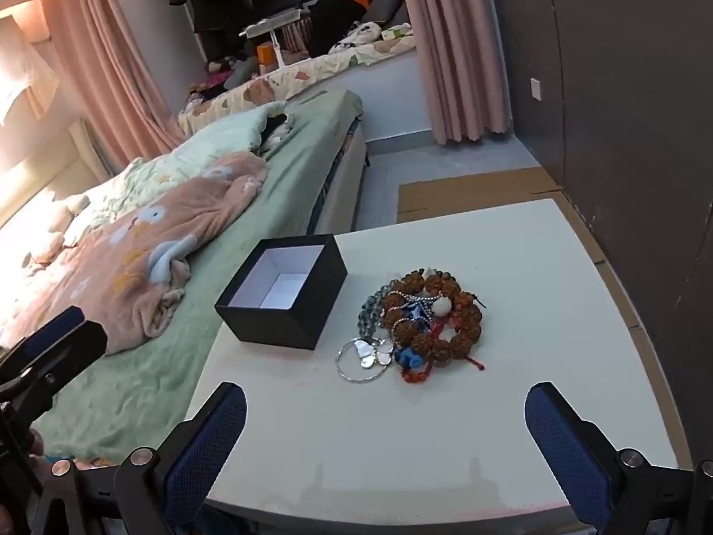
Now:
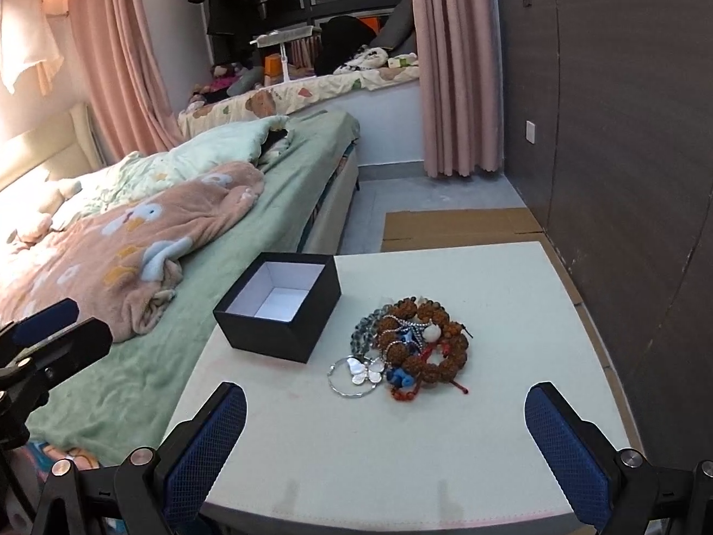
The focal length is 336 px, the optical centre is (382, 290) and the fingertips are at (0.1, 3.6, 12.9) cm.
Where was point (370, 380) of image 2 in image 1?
[379, 362]
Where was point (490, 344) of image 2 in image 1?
[506, 313]
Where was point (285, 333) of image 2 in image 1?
[287, 321]
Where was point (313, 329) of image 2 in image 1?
[318, 313]
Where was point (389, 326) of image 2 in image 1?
[395, 303]
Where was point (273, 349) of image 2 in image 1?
[278, 339]
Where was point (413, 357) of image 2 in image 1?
[422, 335]
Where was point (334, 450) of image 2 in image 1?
[345, 439]
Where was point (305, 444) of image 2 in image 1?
[316, 435]
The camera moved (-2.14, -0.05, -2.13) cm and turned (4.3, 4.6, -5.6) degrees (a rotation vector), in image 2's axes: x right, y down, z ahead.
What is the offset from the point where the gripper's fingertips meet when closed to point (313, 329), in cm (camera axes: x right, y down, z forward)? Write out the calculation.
In image 1: (318, 313)
Lens distortion: small
With the camera's turn undone = (318, 313) rotated by (-4.3, -4.6, 5.6) degrees = (286, 331)
Parallax in x = 286 − 313 = -27 px
Pixels from centre = 286 − 382 = -96 px
Depth = (focal length × move right − pixels from centre × move ahead) / parallax = (336 × (-2.14) − (-96) × (-2.13)) / (-27) = (-719.04 − 204.48) / (-27) = -923.52 / (-27) = 34.2 cm
Right of the camera ≈ -7.2 cm
Down from the camera ≈ 4.0 cm
From the fingertips = (right, down, depth) − fingertips = (-7.2, 4.0, 34.2) − (0.1, 3.6, 12.9) = (-7.3, 0.4, 21.3) cm
Between the fingers? no
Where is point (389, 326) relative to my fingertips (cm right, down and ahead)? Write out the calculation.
In image 1: (395, 303)
Lens distortion: small
With the camera's turn undone = (395, 303) rotated by (-4.3, -4.6, 5.6) degrees = (365, 328)
Parallax in x = 365 − 389 = -24 px
Pixels from centre = 365 − 382 = -17 px
Depth = (focal length × move right − pixels from centre × move ahead) / parallax = (336 × (-2.14) − (-17) × (-2.13)) / (-24) = (-719.04 − 36.21) / (-24) = -755.25 / (-24) = 31.5 cm
Right of the camera = (x − centre x) × depth / focal length = (389 − 382) × 31.5 / 336 = 0.7 cm
Down from the camera = (y − centre y) × depth / focal length = (326 − 290) × 31.5 / 336 = 3.4 cm
From the fingertips = (right, down, depth) − fingertips = (0.7, 3.4, 31.5) − (0.1, 3.6, 12.9) = (0.6, -0.2, 18.6) cm
Between the fingers? no
